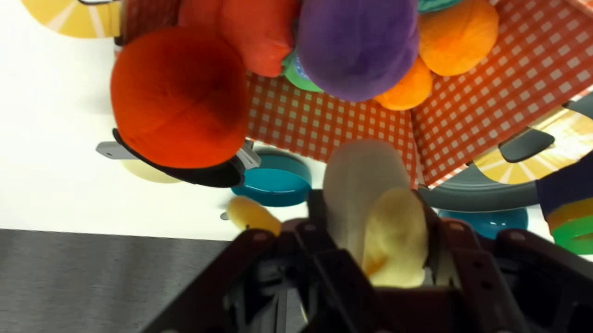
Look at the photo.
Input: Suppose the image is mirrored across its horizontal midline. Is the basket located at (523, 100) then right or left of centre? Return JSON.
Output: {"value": "right"}
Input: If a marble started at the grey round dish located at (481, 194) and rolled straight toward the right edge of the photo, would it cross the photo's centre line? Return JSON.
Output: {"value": "no"}
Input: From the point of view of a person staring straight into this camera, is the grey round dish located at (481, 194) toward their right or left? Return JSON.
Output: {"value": "left"}
